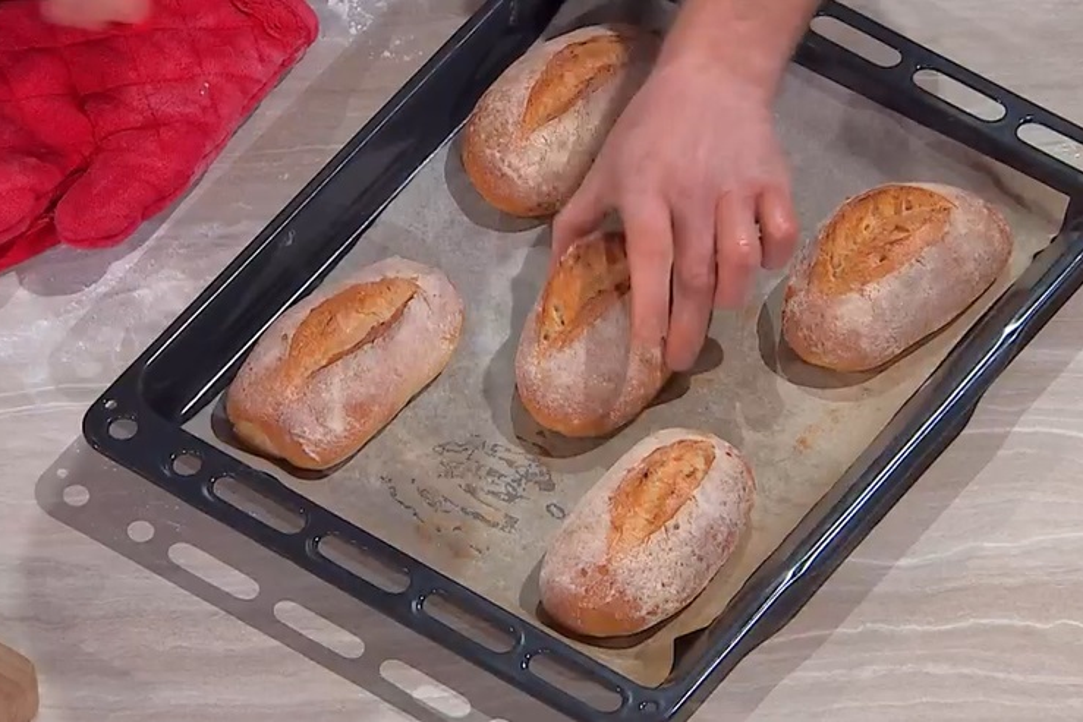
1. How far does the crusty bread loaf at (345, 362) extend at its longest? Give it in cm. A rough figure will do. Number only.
13
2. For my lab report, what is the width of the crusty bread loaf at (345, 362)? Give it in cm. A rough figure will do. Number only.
7
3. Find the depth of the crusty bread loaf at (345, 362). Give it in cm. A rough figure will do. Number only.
115
